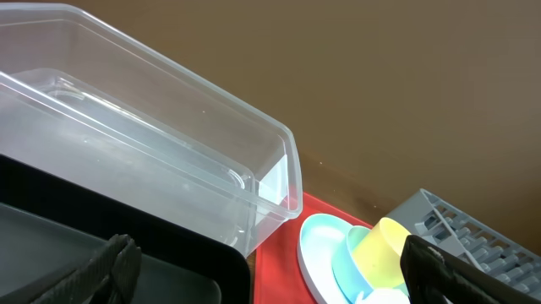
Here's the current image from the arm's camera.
| remaining stroke from the fingertips to the black tray at (51, 245) | 3.4 inches. |
| L/R of the plate at (317, 258) w.r.t. gripper | Right. |
| hand lateral shift for the yellow cup at (385, 248) | 5.2 inches right. |
| the black tray at (51, 245) L-R distance from jaws | 6.6 inches left. |
| the plate at (317, 258) approach depth from the jaw tips | 6.9 inches. |
| the yellow cup at (385, 248) forward separation from the gripper tips along the tool axis | 6.4 inches. |
